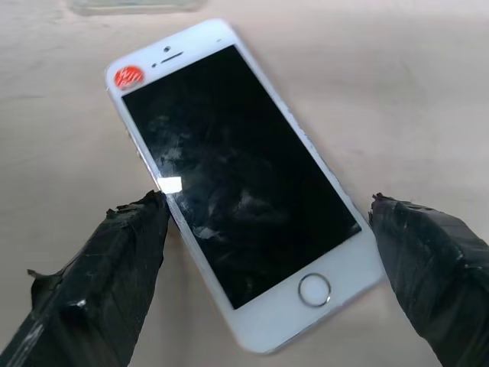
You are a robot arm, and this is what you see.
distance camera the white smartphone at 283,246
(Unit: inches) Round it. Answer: Roughly 4 inches from the viewpoint.
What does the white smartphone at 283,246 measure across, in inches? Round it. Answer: About 2 inches.
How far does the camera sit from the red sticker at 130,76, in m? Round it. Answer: It's about 0.13 metres away.
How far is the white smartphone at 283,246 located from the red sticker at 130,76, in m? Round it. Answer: 0.09 metres
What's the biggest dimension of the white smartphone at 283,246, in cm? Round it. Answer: Looks like 13 centimetres.
